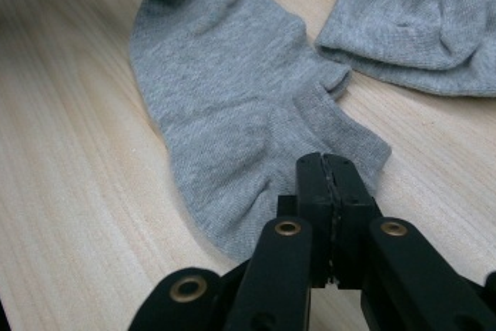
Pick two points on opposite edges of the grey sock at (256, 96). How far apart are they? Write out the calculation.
Real span ≈ 7.5 cm
Endpoints: (166, 142), (328, 61)
Apparent span = sqrt((328 - 166)^2 + (142 - 61)^2) = 181 px
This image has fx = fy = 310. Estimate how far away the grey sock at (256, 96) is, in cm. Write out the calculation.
Depth = focal length * real span / apparent span = 310 * 7.5 / 181 = 12.8 cm
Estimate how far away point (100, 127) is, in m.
0.14
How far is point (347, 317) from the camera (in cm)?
9.8
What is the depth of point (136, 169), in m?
0.13
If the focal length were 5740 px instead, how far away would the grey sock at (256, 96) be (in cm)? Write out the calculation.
Depth = focal length * real span / apparent span = 5740 * 7.5 / 181 = 237.8 cm
